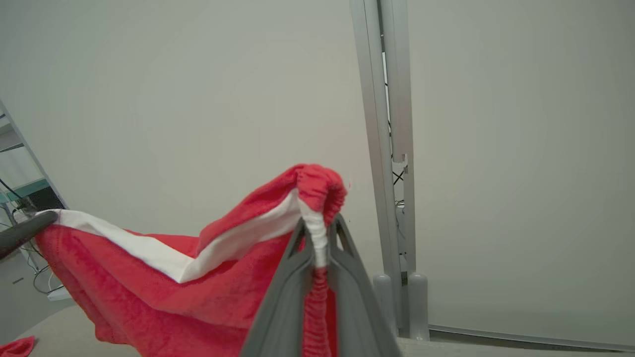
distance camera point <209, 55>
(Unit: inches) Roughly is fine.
Approximately 15 in.

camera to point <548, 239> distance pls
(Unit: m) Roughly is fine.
Approximately 0.35 m.

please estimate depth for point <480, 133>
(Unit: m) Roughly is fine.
Approximately 0.34 m.

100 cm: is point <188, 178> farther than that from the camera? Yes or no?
No.

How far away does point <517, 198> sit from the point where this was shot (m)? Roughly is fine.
Approximately 0.35 m.

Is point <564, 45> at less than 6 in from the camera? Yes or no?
No.

